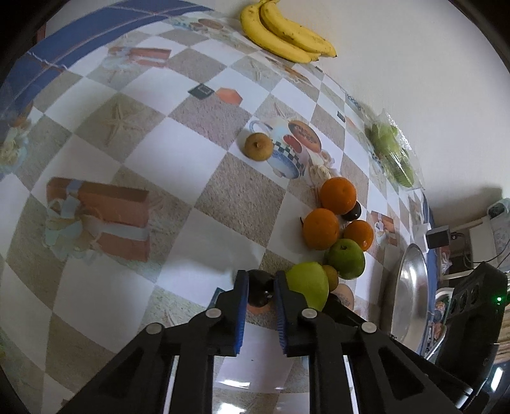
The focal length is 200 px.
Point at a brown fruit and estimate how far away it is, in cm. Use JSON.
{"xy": [259, 146], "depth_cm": 15.5}
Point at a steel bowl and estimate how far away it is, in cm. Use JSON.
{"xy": [404, 309], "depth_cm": 27.5}
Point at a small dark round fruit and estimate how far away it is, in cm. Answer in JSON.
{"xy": [354, 213], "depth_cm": 20.8}
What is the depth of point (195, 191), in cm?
14.1
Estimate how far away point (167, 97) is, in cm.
14.4
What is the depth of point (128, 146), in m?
0.12
